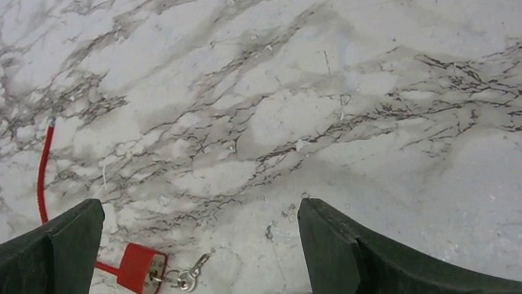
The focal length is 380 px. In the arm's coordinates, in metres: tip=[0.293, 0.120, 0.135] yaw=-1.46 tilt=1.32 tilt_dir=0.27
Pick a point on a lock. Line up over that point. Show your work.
Lock: at (142, 265)
Going straight down, the gripper lands at: (301, 249)
Error right in the image ≈ -0.116 m
Error up in the image ≈ -0.004 m
Image right, in the arm's axes = (cos(yaw), sin(yaw)) = (cos(-1.46), sin(-1.46)) = (0.111, -0.994)
Image up, in the arm's axes = (-sin(yaw), cos(yaw)) = (0.994, 0.111)
Move = error right × image right + error up × image up = -0.116 × (0.111, -0.994) + (-0.004) × (0.994, 0.111) = (-0.017, 0.115) m
Target = tip + move = (0.293, 0.120) + (-0.017, 0.115) = (0.276, 0.235) m
Distance to move = √((-0.017)² + 0.115²) = 0.116 m
Lined up already (within 0.02 m)? 0.116 ≥ 0.02, so no
